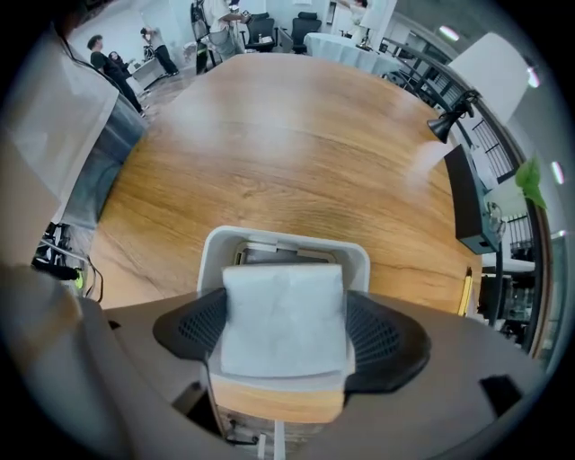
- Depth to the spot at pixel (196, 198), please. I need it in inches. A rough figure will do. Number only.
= 7
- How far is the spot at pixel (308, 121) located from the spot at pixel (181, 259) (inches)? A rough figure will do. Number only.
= 12
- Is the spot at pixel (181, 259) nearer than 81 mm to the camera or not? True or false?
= False.
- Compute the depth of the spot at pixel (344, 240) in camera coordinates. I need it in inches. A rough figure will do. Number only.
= 7
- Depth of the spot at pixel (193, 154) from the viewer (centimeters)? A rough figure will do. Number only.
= 19
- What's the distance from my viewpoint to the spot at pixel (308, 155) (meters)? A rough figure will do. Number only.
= 0.19
